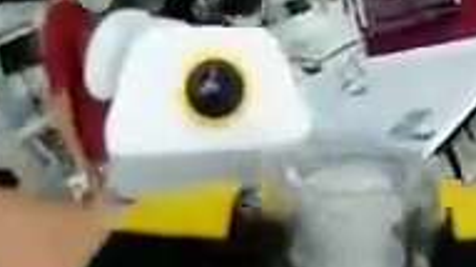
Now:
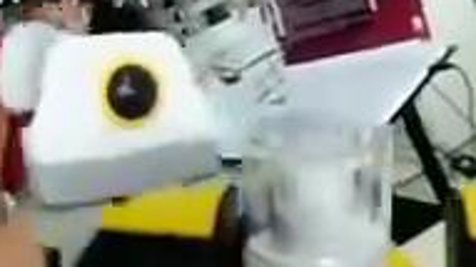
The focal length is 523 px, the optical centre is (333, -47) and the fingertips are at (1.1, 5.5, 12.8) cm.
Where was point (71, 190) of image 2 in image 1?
[140, 184]
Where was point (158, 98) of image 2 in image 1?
[243, 94]
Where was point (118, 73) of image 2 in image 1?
[200, 68]
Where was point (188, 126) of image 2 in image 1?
[270, 118]
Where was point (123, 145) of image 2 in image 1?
[201, 139]
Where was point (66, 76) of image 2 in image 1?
[143, 70]
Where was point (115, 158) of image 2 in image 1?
[192, 151]
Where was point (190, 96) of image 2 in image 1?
[276, 89]
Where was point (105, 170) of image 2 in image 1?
[181, 163]
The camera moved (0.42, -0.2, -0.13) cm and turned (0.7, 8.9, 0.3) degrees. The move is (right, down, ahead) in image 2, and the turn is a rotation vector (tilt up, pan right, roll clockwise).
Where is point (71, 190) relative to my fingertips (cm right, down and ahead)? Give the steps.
Same point in image 1: (140, 184)
Lens distortion: too large to triangulate
Depth ≈ 15.7 cm
Right of the camera ≈ -9.5 cm
Down from the camera ≈ 8.6 cm
From the fingertips = (right, down, depth) - fingertips = (-9.5, 8.6, 15.7) - (1.1, 5.5, 12.8) = (-10.6, 3.1, 2.9) cm
Between the fingers? no
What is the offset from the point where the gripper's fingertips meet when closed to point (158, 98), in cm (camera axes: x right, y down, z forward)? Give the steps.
Same point in image 1: (243, 94)
Lens distortion: too large to triangulate
Depth ≈ 18.5 cm
Right of the camera ≈ -6.6 cm
Down from the camera ≈ 5.5 cm
From the fingertips = (right, down, depth) - fingertips = (-6.6, 5.5, 18.5) - (1.1, 5.5, 12.8) = (-7.7, 0.0, 5.7) cm
Between the fingers? no
